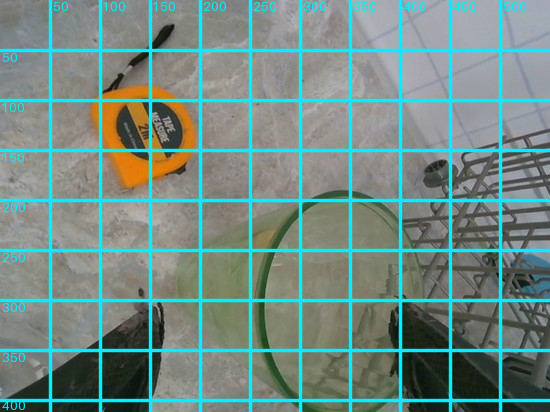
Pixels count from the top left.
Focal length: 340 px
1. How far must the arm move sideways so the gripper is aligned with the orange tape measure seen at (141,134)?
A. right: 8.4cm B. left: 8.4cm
B
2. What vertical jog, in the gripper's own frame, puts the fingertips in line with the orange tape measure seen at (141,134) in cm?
Up: 1.8cm
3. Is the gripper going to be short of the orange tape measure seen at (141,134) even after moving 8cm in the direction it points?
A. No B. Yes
B
